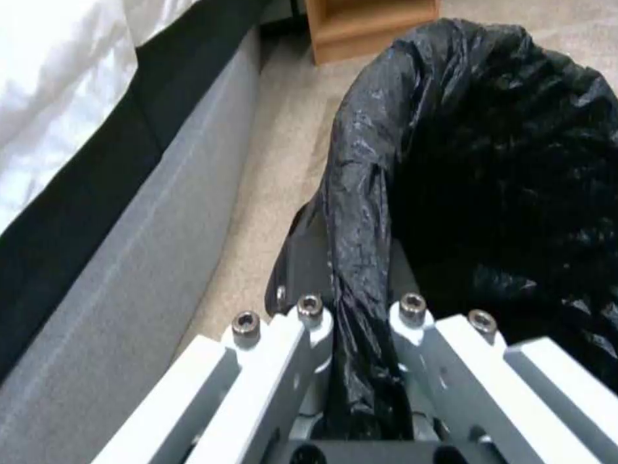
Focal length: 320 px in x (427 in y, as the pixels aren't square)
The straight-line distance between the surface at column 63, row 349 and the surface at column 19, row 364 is 3.5 cm.
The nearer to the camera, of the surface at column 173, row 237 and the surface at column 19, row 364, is the surface at column 19, row 364.
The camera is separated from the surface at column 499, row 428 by 6.4 cm.
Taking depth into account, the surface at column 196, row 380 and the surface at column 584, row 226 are 21.3 cm apart.
